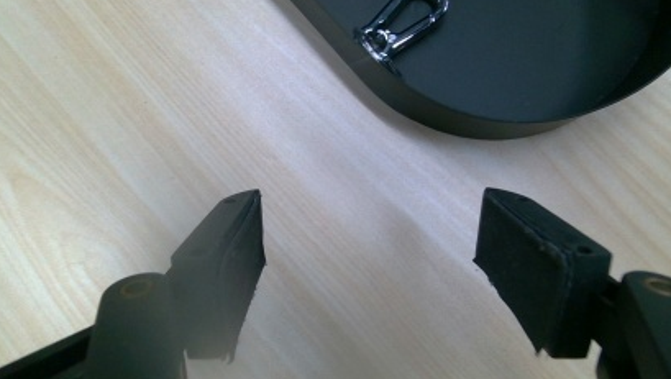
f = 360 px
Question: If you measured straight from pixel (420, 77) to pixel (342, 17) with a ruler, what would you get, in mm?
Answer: 47 mm

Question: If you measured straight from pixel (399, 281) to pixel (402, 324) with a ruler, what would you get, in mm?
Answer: 18 mm

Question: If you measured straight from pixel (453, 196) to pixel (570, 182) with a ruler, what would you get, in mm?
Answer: 51 mm

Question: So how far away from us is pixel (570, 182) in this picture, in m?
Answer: 0.154 m

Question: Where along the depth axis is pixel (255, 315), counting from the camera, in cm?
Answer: 15.5 cm

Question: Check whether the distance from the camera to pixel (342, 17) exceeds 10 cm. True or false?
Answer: true

